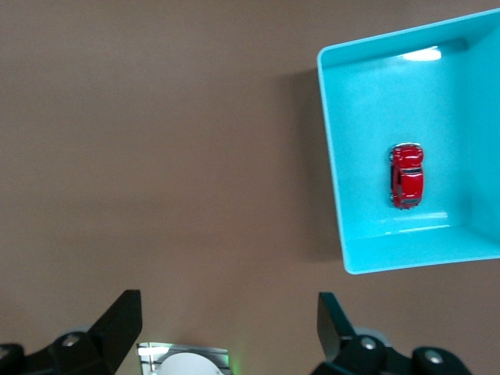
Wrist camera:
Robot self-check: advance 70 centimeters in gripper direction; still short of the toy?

No

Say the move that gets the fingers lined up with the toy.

Right: 25.9 centimeters, up: 7.5 centimeters

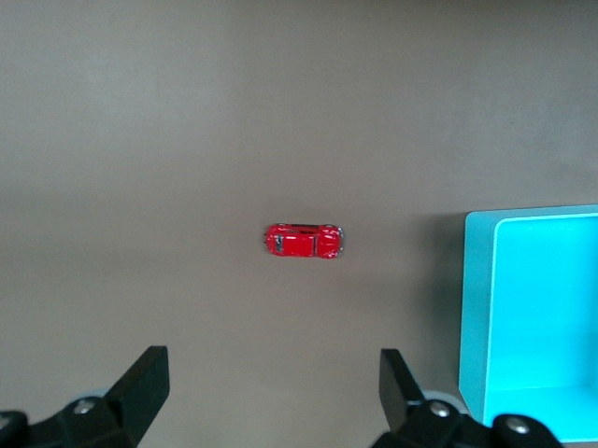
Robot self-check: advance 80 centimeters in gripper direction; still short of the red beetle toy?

No

